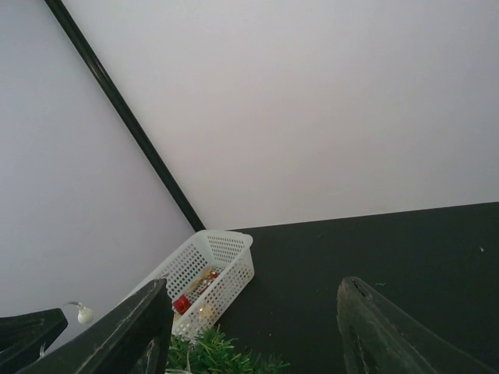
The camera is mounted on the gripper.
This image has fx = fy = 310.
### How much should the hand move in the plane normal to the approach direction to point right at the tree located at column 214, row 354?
Left by 3.7 cm; down by 21.7 cm.

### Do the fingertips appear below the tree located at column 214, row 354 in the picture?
No.

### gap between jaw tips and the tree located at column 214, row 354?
Approximately 25.6 cm.

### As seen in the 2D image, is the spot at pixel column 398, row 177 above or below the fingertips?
Above.

